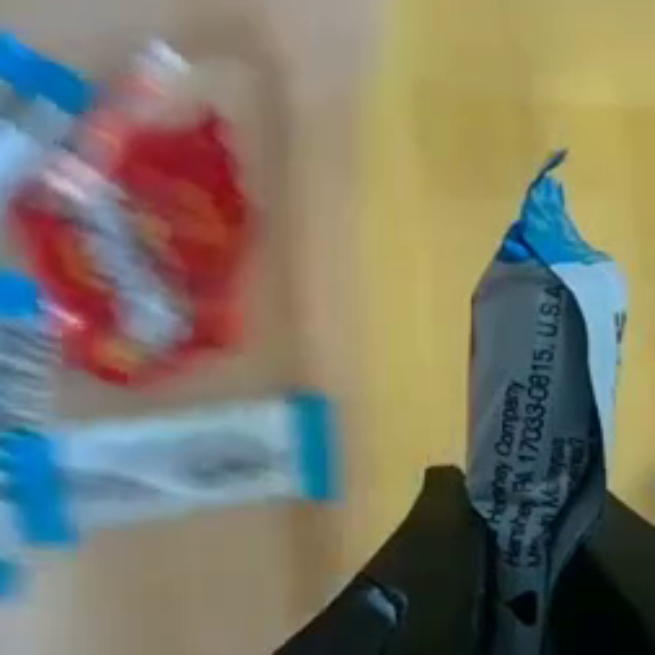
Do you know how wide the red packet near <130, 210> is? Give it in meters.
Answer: 0.066 meters.
